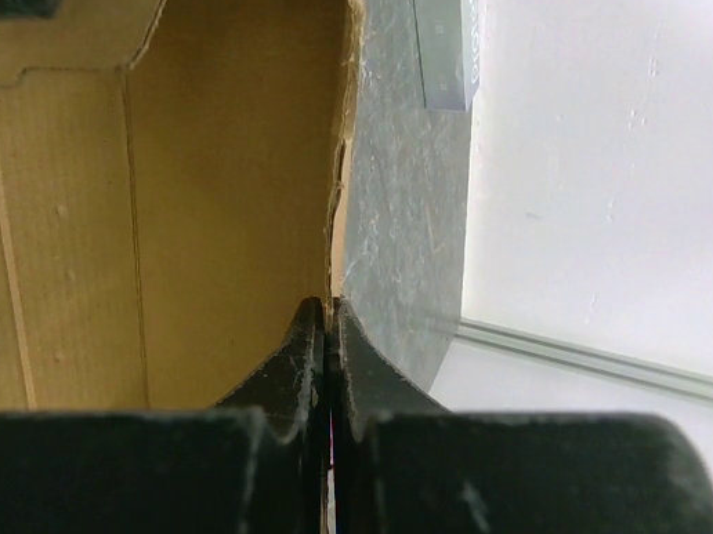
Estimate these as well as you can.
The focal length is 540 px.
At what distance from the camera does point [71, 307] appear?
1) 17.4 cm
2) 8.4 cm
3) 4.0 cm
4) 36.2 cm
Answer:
1)
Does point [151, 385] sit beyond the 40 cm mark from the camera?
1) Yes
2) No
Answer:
2)
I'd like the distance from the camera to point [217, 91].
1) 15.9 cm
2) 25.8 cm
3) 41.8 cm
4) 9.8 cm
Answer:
1)
